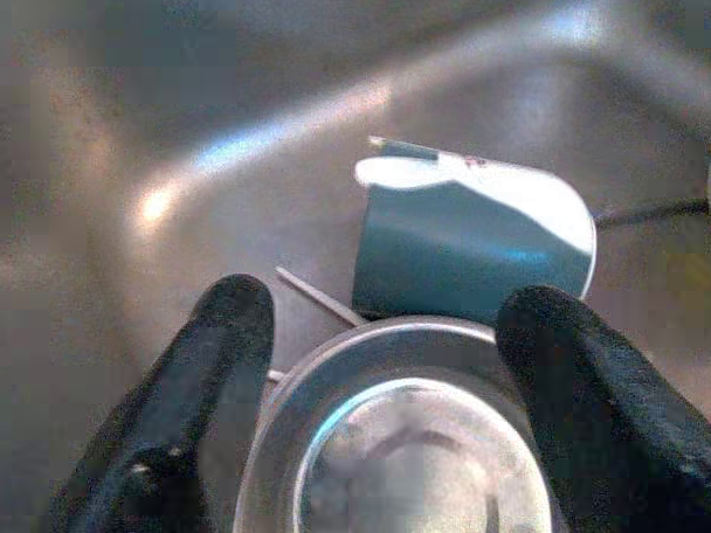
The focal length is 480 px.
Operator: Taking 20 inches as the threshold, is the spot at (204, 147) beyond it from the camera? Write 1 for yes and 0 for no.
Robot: 0
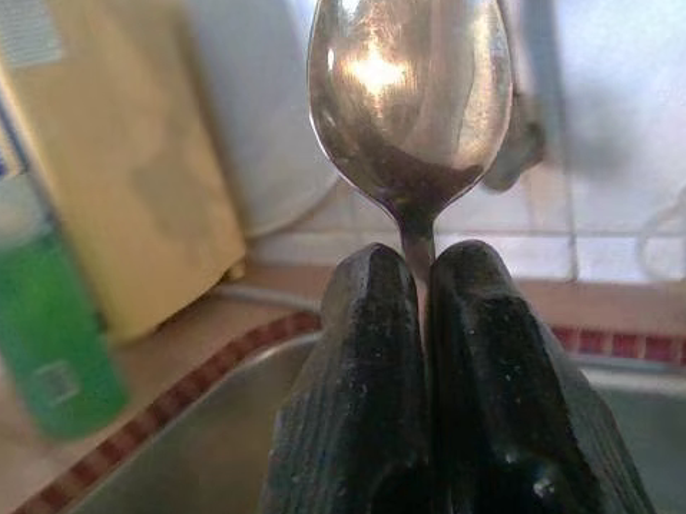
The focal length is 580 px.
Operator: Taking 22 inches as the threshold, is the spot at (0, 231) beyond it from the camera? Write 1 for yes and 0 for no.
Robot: 0
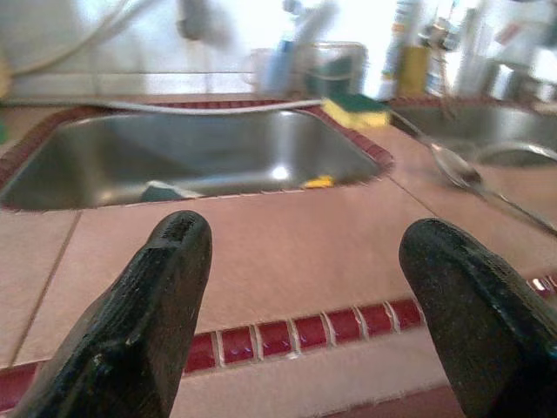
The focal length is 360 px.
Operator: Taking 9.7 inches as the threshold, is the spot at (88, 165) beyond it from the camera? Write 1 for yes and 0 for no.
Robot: 1
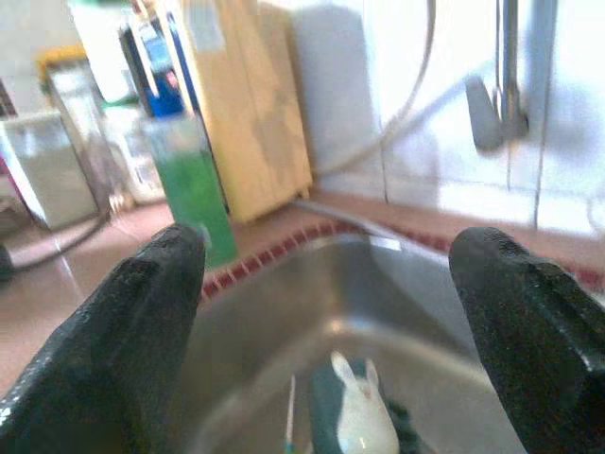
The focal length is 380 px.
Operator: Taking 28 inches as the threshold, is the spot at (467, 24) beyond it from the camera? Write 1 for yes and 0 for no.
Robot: 0
